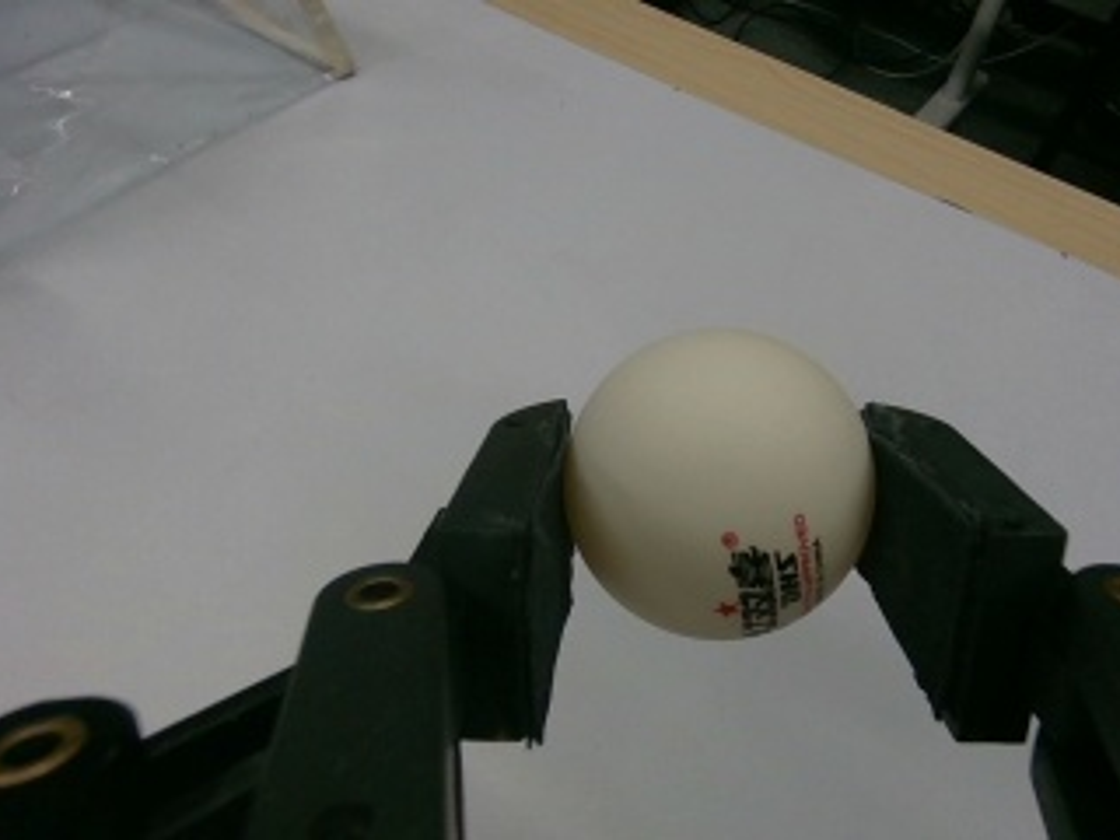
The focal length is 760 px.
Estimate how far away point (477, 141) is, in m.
0.341
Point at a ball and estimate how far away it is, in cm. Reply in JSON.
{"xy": [719, 481], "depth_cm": 7.8}
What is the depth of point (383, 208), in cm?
31.1
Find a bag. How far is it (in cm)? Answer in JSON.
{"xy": [71, 106], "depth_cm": 33.1}
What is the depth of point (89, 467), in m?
0.232
